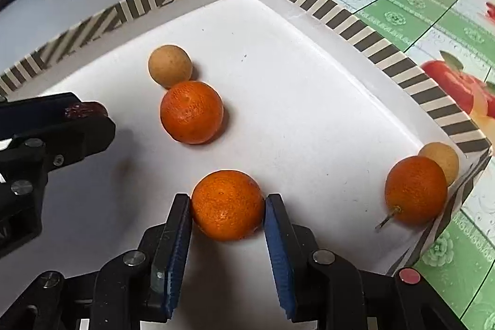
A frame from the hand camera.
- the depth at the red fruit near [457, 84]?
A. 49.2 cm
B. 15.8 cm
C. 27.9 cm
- B
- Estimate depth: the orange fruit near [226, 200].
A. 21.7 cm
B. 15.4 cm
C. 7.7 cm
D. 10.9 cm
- D
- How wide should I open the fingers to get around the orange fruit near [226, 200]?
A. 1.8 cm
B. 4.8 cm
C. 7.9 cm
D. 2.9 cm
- D
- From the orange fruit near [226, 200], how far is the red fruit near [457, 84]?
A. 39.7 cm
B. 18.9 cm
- B
